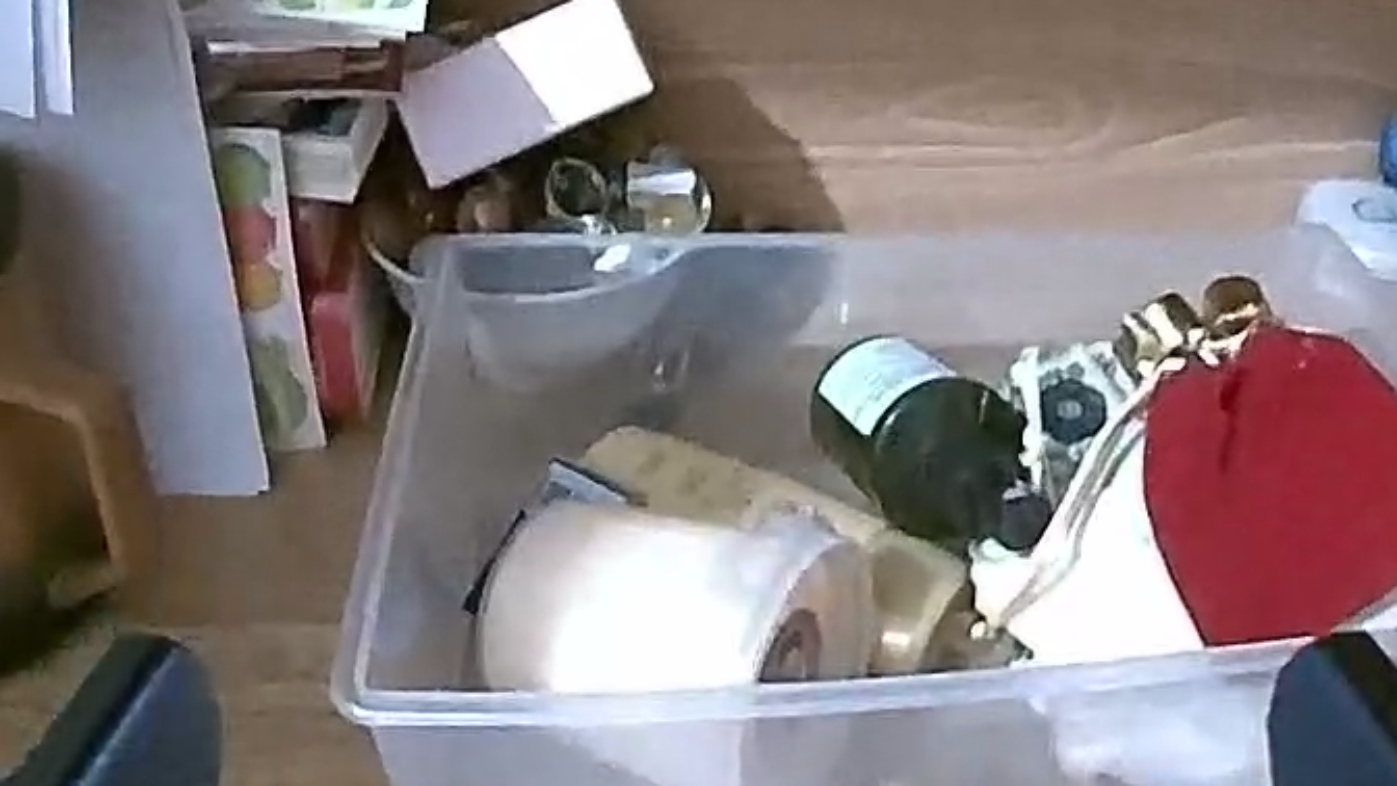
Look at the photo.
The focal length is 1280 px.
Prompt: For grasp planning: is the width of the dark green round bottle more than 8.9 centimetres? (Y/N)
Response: N

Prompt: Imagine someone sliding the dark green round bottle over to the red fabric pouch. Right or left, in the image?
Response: right

